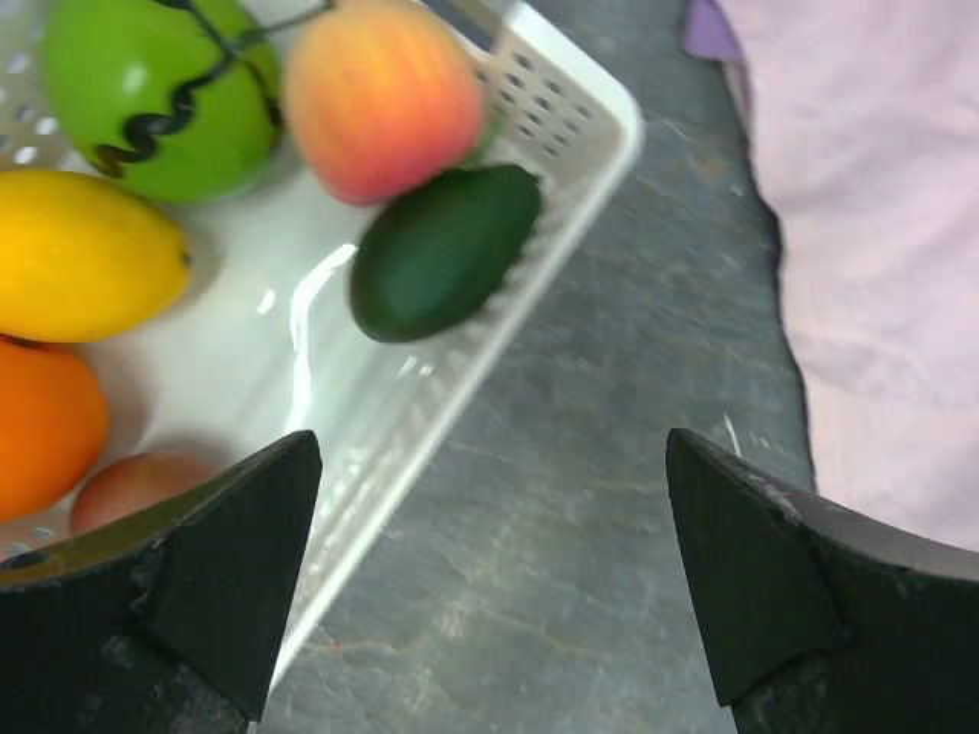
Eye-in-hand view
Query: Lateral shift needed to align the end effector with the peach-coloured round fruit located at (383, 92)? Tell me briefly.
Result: 3.6 cm left or so.
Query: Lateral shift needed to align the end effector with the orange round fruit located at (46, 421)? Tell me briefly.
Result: 16.8 cm left or so.
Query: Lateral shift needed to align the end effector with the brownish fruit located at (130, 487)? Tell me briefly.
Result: 14.7 cm left or so.
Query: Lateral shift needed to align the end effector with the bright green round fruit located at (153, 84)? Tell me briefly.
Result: 11.1 cm left or so.
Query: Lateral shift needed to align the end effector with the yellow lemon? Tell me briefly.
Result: 14.7 cm left or so.
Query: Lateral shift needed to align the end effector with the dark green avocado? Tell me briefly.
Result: 1.8 cm left or so.
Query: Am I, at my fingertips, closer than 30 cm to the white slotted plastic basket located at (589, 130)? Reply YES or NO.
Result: YES
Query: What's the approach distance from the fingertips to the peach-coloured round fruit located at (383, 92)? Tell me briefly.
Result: About 12.2 cm along the axis.
